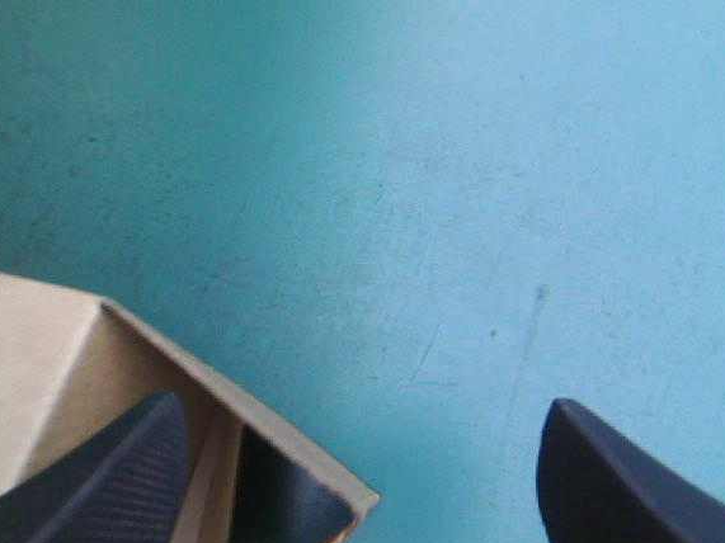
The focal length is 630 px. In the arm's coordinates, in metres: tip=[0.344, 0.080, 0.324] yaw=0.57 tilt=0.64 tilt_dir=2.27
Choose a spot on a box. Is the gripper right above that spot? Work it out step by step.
Box: pixel (50, 360)
Spot straight below the gripper: (394, 447)
Gap right in the picture ~ -0.101 m
Gap up in the picture ~ 0.023 m
Picture right, in the arm's axes = (cos(yaw), sin(yaw)) = (cos(0.57), sin(0.57)) = (0.842, 0.540)
Picture up, in the arm's axes = (-sin(yaw), cos(yaw)) = (-0.540, 0.842)
Move = gap right * picture right + gap up * picture up = -0.101 * (0.842, 0.540) + 0.023 * (-0.540, 0.842) = (-0.097, -0.035) m
New position = tip + move = (0.344, 0.080) + (-0.097, -0.035) = (0.247, 0.045) m
Length of the move = sqrt((-0.097)**2 + (-0.035)**2) = 0.103 m
Lined up (within 0.02 m)? 0.103 >= 0.02, so no
